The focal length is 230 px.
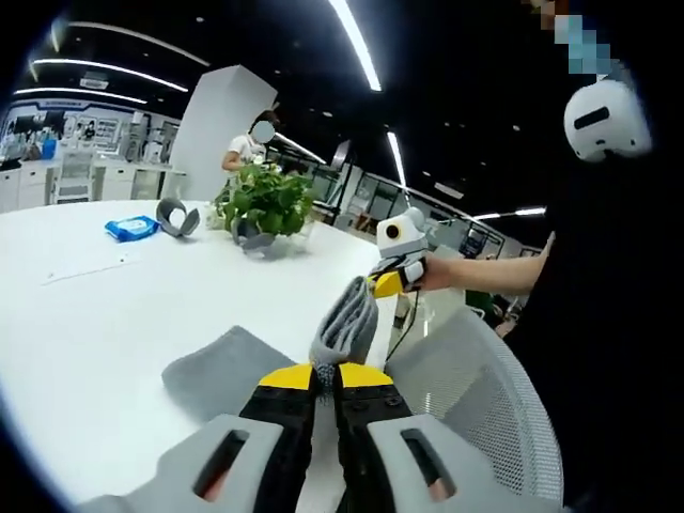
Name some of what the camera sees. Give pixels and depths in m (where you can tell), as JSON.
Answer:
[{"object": "potted plant", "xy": [262, 203], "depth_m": 0.735}, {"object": "white table", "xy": [96, 321]}, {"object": "blue wipes pack", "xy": [130, 228]}, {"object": "grey towel", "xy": [230, 369], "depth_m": 0.269}, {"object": "white mesh chair", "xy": [470, 397]}]

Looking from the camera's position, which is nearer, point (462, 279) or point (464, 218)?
point (462, 279)

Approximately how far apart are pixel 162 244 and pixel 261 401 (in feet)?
2.122

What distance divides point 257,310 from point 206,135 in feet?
10.865

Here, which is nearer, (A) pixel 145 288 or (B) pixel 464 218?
(A) pixel 145 288

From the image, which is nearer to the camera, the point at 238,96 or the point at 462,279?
the point at 462,279

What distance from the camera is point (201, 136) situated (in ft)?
8.405

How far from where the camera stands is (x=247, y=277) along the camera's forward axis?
0.554m

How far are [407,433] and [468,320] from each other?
1.151 ft

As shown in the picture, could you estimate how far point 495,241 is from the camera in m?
5.193

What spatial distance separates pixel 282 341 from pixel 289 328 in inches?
1.83

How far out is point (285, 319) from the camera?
0.450m

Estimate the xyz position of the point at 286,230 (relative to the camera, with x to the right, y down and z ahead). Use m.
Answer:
(-0.176, -0.108, 0.809)

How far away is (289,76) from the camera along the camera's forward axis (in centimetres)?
272.3

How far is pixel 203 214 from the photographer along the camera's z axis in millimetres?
906

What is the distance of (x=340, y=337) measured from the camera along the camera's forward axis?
13.2 cm

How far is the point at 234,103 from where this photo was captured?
8.554ft

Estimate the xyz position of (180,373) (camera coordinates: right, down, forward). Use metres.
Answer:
(-0.203, 0.148, 0.217)
